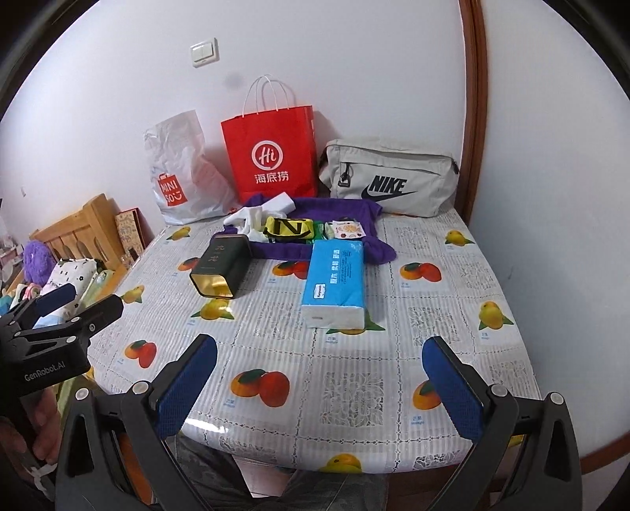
Comparing the point at [242, 166] and the point at [521, 333], the smaller distance from the camera belongs to the point at [521, 333].
As for the point at [299, 68] and the point at [420, 344], the farther away is the point at [299, 68].
A string stretched from the point at [521, 333] to the point at [299, 68] would measure 36 inches.
The actual distance between the point at [308, 59] and the point at [349, 73] is close to 5 inches.
A string stretched from the point at [458, 421] to the point at [242, 166] would measure 27 inches.
The z-distance from the camera to the point at [308, 59] is 19 inches.
The point at [458, 421] appears at a camera distance of 3 inches.
The distance from the camera to the point at [349, 73] is 20 inches.
